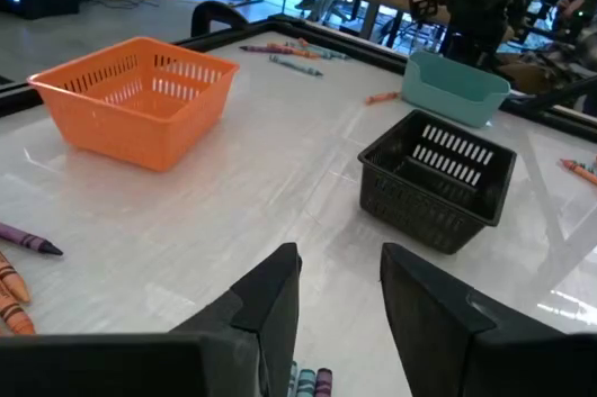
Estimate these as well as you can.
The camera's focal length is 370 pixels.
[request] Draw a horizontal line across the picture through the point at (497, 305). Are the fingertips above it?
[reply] Yes.
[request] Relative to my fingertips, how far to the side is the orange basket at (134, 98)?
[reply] Left: 0.195 metres.
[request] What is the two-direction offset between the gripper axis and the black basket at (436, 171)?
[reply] Right: 0.131 metres, down: 0.053 metres.
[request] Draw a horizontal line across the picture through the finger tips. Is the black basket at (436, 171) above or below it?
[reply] Above.
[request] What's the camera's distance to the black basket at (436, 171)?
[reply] 0.397 metres.
